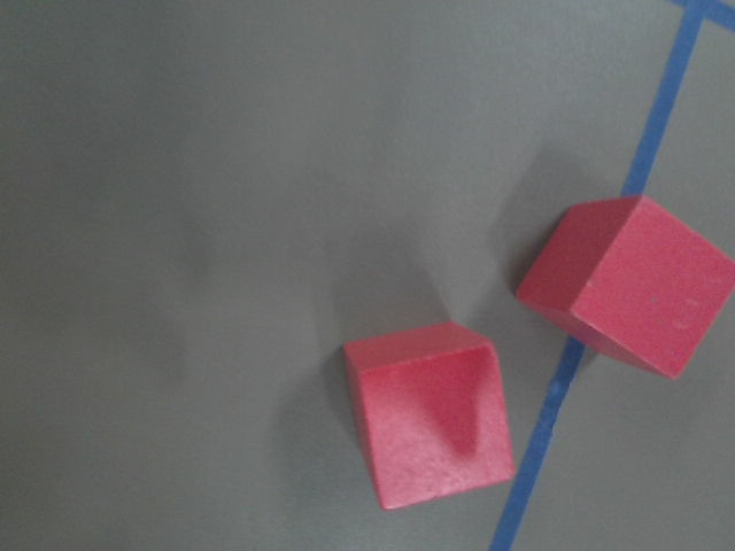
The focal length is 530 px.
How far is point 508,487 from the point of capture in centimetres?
22.1

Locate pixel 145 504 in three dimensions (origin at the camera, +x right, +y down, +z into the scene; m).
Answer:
(-0.086, 0.087, 0.205)

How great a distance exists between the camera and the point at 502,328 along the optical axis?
0.705ft

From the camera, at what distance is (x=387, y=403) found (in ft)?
0.545

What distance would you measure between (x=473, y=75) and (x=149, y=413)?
0.590 feet

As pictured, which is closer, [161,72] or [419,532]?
[161,72]

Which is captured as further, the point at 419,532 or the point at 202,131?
the point at 419,532

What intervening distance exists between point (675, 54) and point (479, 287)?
12.3 cm

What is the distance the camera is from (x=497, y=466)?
0.170 meters

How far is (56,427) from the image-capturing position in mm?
200

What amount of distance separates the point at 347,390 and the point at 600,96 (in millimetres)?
154

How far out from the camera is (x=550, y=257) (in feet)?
0.672

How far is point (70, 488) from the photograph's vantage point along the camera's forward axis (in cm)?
20.2

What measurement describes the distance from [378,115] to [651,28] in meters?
0.116

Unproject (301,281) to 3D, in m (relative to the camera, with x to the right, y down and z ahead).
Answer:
(-0.025, 0.002, 0.205)

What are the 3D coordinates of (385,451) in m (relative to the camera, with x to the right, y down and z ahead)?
(0.006, 0.054, 0.166)

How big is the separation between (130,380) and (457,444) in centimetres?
12.3

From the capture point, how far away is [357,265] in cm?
20.7

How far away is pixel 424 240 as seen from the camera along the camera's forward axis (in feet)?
0.687

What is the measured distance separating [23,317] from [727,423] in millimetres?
288
